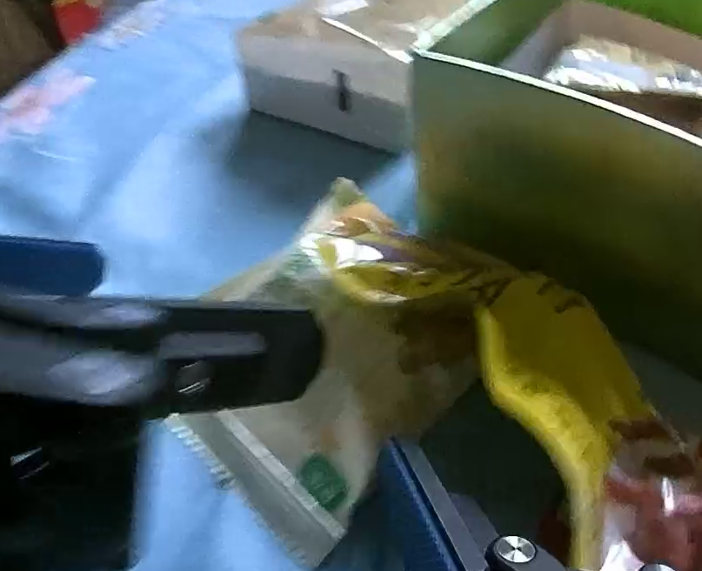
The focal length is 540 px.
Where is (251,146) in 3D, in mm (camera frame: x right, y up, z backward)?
(-43, 62, -232)

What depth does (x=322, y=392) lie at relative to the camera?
0.13 m

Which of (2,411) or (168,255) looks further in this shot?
(168,255)

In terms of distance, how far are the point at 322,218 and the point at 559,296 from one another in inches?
2.98

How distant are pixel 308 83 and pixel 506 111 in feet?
0.38

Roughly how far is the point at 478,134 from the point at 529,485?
0.09 metres

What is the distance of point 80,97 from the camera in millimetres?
285

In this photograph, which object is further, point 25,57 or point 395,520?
point 25,57

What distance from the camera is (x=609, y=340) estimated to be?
118mm

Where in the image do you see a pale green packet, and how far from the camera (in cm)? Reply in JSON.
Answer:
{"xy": [328, 406], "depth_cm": 13.1}

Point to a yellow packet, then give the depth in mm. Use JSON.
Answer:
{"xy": [554, 370], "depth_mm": 115}

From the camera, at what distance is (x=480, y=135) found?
0.14m

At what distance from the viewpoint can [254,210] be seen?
0.663 feet

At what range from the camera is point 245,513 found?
0.409ft

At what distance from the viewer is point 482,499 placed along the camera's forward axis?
0.411 feet

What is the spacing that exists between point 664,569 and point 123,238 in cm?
19.8

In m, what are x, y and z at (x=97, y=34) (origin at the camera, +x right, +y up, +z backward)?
(-0.196, 0.209, -0.368)

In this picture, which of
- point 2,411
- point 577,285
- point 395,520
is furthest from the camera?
point 577,285

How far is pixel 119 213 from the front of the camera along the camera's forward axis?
0.20 m

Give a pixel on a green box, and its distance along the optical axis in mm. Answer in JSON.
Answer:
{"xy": [677, 231], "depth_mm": 120}
